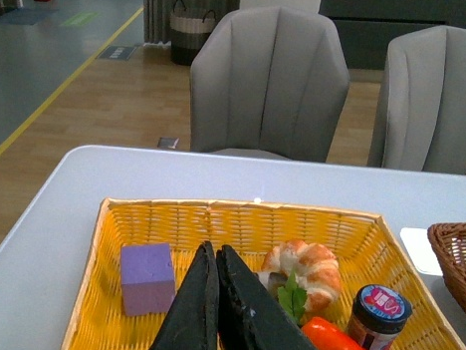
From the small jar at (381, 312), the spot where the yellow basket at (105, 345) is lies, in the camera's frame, 10.8 inches left, 2.1 inches down and 2.1 inches forward.
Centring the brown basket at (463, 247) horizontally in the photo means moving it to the left.
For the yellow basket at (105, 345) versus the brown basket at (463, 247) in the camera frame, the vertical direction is down.
